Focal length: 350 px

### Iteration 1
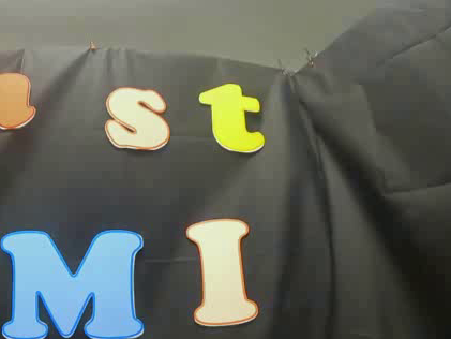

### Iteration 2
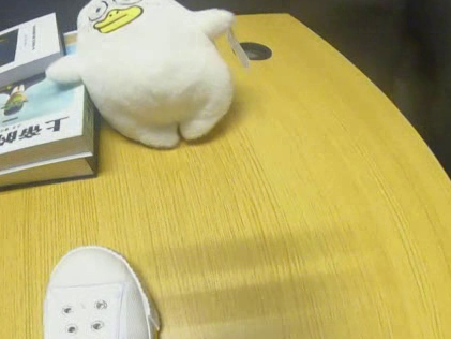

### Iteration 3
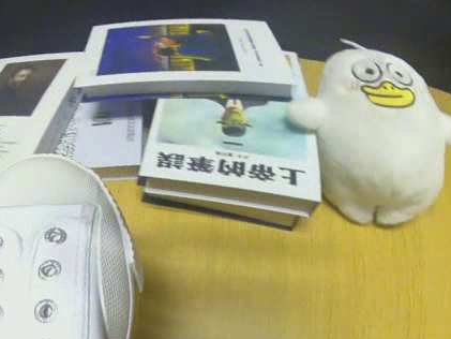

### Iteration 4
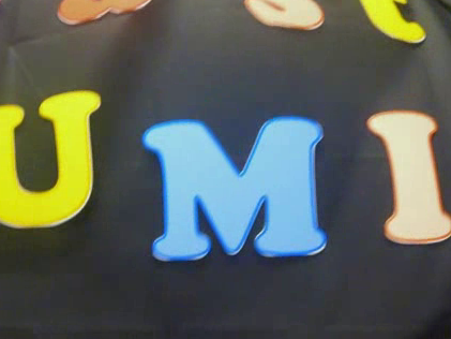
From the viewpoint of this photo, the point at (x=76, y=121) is 73.6 cm away.
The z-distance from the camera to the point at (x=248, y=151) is 73.8 cm.
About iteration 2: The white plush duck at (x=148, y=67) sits 30.7 cm from the camera.
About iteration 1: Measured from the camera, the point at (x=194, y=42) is 233.7 cm away.
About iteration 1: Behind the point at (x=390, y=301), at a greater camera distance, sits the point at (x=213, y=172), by 23.9 cm.
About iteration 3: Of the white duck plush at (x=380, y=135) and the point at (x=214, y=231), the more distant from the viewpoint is the point at (x=214, y=231).
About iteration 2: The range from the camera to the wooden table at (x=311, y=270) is 29.8 cm.
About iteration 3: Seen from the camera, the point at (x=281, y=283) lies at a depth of 34.0 cm.
